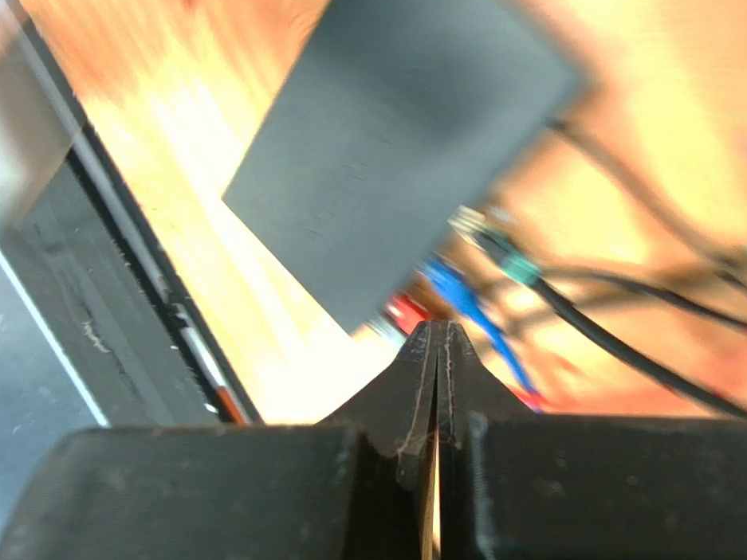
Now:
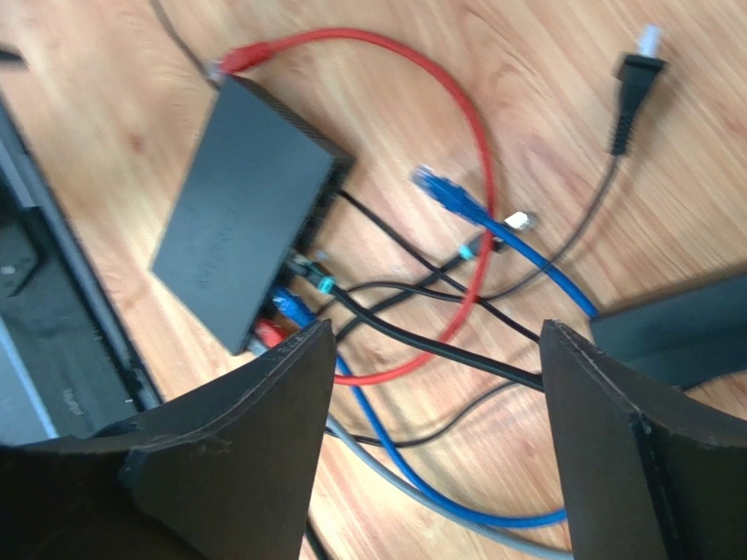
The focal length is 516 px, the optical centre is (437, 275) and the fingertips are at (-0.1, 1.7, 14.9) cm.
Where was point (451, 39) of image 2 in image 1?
out of view
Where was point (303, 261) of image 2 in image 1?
[481, 225]
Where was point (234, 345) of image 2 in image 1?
[350, 320]
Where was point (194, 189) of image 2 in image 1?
[307, 88]
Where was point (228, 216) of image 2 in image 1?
[364, 142]
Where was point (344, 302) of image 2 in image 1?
[545, 295]
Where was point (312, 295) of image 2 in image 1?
[475, 269]
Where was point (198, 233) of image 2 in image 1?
[309, 161]
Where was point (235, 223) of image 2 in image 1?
[375, 155]
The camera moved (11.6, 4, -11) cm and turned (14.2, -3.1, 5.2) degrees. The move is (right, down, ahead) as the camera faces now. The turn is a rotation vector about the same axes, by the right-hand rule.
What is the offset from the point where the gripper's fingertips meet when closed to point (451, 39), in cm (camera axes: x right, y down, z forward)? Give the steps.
Same point in image 1: out of view, so can't triangulate
Estimated depth ≈ 28.6 cm
Right of the camera = (x - centre x) × depth / focal length = (451 - 437) × 28.6 / 516 = 0.8 cm
Down from the camera = (y - centre y) × depth / focal length = (39 - 275) × 28.6 / 516 = -13.1 cm
From the fingertips = (right, down, depth) - fingertips = (0.8, -13.1, 28.6) - (-0.1, 1.7, 14.9) = (0.9, -14.8, 13.7) cm
Between the fingers? no
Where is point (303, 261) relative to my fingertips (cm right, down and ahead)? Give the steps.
Same point in image 1: (481, 225)
Lens distortion: small
With the camera's turn undone = (481, 225) rotated by (-14.2, 3.1, -5.2) degrees = (511, 348)
Shift in x = 511 - 303 = 208 px
Pixels from centre = 511 - 437 = 74 px
Depth = (focal length × move right - pixels from centre × move ahead) / shift = (516 × 11.6 - 74 × (-11)) / 208 = (5985.6 - (-814)) / 208 = 6799.6 / 208 = 32.7 cm
Right of the camera = (x - centre x) × depth / focal length = (303 - 437) × 32.7 / 516 = -8.5 cm
Down from the camera = (y - centre y) × depth / focal length = (261 - 275) × 32.7 / 516 = -0.9 cm
From the fingertips = (right, down, depth) - fingertips = (-8.5, -0.9, 32.7) - (-0.1, 1.7, 14.9) = (-8.4, -2.6, 17.8) cm
Between the fingers? no
